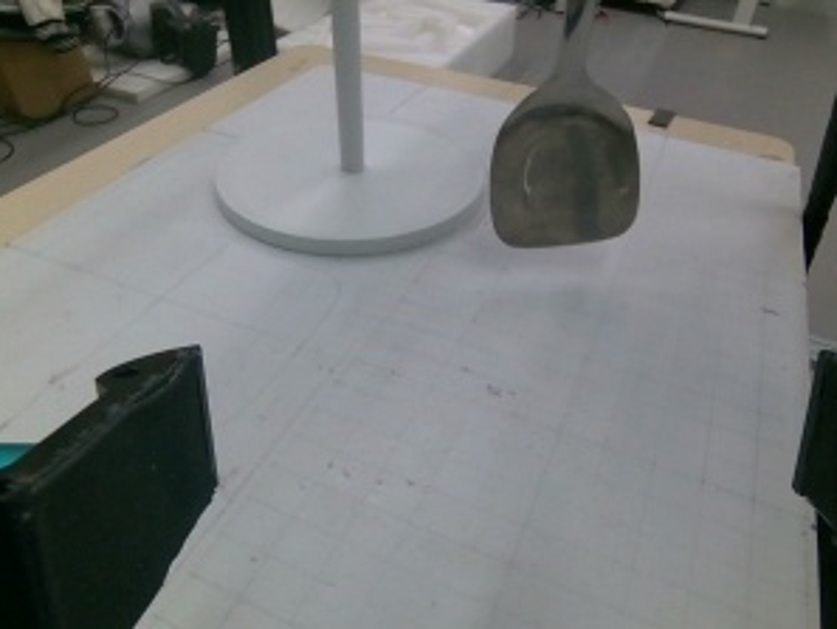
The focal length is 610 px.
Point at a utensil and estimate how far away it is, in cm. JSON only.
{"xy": [565, 150], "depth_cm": 35.0}
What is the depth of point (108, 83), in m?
2.040
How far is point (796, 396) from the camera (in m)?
0.340
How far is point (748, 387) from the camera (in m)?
0.343
